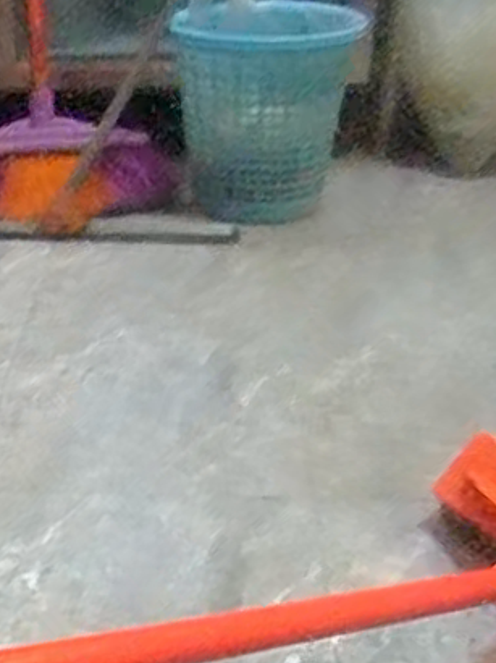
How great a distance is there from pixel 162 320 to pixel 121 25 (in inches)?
20.88

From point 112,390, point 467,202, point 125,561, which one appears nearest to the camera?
point 125,561

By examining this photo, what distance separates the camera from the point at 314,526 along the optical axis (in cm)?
74.9

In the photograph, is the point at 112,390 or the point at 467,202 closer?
the point at 112,390

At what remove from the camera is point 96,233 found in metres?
1.268

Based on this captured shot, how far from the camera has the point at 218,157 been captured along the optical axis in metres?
1.306

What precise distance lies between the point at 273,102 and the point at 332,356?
1.353 feet

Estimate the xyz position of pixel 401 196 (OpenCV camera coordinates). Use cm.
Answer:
(22.1, -19.7, 138.8)

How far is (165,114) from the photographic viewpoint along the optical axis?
134.1 cm

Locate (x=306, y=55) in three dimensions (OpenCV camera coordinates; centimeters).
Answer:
(7.2, -35.7, 121.9)

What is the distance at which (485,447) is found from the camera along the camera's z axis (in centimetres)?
74.4

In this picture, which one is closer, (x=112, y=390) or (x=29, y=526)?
(x=29, y=526)

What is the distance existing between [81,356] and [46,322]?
9.0 centimetres

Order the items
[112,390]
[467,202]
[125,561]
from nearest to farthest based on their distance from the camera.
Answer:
[125,561] → [112,390] → [467,202]

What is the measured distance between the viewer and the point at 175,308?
1079 mm

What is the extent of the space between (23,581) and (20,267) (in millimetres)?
583

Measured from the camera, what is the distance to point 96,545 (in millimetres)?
713

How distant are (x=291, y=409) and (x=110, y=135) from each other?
0.578 meters

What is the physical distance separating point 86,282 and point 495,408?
516 mm

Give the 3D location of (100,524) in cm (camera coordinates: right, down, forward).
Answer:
(-12.1, 15.9, 73.5)

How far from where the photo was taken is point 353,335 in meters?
1.050

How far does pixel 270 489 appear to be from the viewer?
2.581 feet
